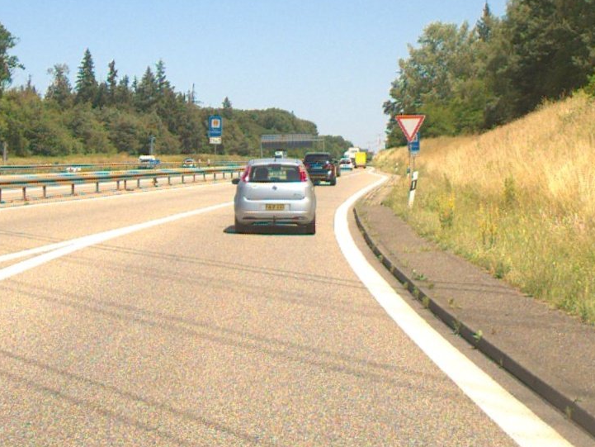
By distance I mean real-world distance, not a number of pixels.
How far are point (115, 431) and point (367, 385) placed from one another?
2509 mm

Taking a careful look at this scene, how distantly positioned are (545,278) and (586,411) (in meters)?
6.09

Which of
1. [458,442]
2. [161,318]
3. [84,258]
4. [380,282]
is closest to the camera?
[458,442]

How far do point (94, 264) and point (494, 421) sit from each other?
37.9ft

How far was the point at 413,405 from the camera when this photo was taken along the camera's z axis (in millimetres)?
8567

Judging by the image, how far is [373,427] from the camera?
7.83m

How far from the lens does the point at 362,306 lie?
14320 mm

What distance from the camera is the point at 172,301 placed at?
14.3m

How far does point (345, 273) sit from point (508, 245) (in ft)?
8.70

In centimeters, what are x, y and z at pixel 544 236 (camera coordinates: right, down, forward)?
(360, 18, 1984)

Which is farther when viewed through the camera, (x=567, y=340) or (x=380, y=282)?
(x=380, y=282)

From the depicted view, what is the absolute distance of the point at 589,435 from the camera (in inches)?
308

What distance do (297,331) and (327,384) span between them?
2900mm

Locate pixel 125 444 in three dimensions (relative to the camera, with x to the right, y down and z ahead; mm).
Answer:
(-915, 1119, 7122)

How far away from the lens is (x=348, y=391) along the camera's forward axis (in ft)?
29.7

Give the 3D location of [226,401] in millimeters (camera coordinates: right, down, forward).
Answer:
(-457, 1077, 8547)

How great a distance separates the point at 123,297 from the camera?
14615 mm

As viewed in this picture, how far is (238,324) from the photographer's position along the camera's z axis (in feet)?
41.0

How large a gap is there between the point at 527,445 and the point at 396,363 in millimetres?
2854

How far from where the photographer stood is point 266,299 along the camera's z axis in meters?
14.7

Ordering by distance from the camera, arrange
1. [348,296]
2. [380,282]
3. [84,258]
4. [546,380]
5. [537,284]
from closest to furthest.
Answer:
1. [546,380]
2. [537,284]
3. [348,296]
4. [380,282]
5. [84,258]

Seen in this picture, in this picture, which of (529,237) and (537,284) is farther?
(529,237)

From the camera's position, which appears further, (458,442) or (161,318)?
(161,318)
